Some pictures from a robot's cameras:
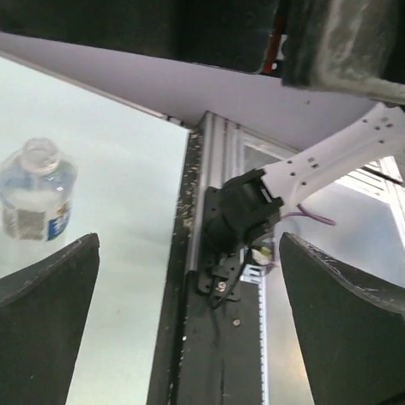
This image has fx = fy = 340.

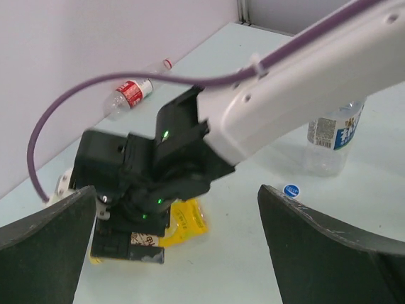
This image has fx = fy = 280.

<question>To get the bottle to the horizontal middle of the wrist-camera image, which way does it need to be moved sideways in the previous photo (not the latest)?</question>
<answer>right</answer>
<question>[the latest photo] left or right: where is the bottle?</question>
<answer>right</answer>
